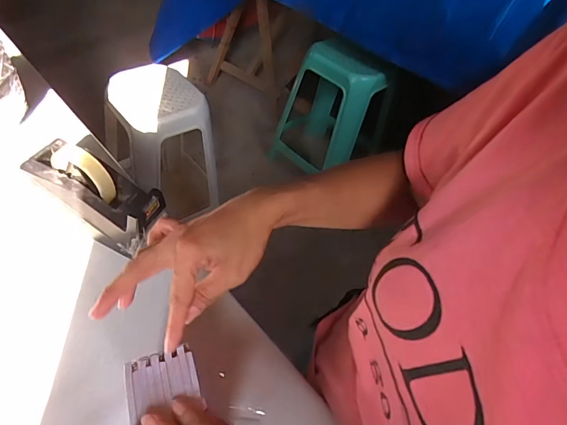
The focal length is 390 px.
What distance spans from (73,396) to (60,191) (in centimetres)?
24.2

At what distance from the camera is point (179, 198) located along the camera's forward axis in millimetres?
1690

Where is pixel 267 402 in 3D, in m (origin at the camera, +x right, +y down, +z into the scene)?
(-0.022, 0.204, 0.433)

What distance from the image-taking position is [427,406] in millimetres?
261

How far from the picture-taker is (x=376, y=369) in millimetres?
317

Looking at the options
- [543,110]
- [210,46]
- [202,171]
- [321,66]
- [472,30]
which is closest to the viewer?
[543,110]

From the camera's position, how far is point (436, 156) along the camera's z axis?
328 millimetres

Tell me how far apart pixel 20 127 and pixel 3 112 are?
0.039 meters

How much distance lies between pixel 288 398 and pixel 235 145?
146.2 cm

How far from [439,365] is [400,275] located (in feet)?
0.186

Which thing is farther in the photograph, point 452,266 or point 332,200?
point 332,200

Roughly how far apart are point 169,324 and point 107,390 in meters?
0.182

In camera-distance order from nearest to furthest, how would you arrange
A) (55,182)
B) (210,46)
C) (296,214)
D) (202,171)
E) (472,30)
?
(296,214) < (55,182) < (472,30) < (202,171) < (210,46)

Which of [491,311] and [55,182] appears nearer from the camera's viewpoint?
[491,311]

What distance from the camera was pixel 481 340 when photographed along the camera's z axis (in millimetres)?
239

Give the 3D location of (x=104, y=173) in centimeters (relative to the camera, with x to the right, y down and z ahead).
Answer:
(-23.1, -5.1, 46.6)

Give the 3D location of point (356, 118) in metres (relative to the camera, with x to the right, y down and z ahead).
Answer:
(0.269, -0.373, 1.573)

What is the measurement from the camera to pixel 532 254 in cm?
22.0

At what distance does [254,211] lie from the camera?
31.5cm

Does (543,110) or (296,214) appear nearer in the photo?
(543,110)

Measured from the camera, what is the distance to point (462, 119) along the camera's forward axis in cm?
30.6

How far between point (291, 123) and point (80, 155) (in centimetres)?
148.9

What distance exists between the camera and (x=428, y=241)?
0.271 metres
